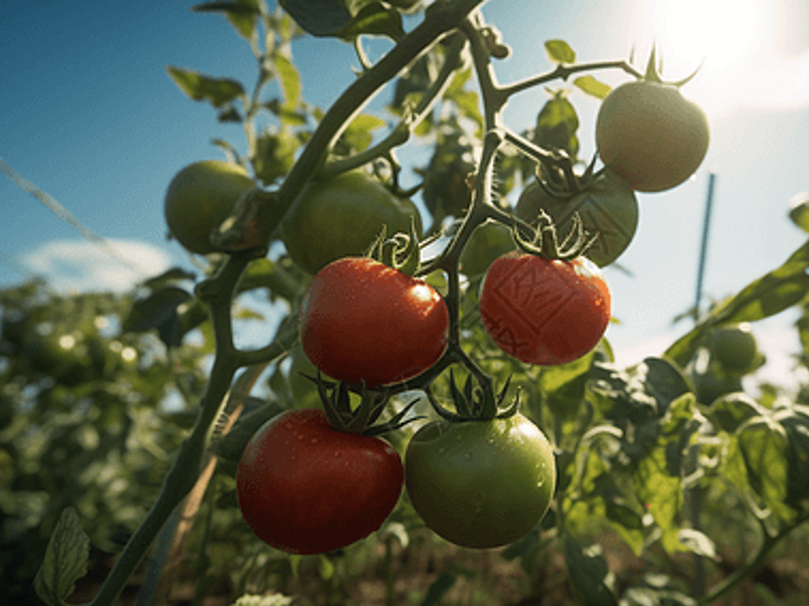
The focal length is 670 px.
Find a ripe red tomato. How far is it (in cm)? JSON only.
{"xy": [314, 483], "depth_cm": 27.0}
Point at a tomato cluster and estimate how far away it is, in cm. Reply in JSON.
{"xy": [415, 325], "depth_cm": 26.6}
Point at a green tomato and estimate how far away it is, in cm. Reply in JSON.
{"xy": [481, 479], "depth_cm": 27.9}
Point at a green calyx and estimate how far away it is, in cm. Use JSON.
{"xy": [361, 410], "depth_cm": 29.2}
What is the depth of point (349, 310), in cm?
26.0
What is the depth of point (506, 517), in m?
0.286
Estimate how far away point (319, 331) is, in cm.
26.6
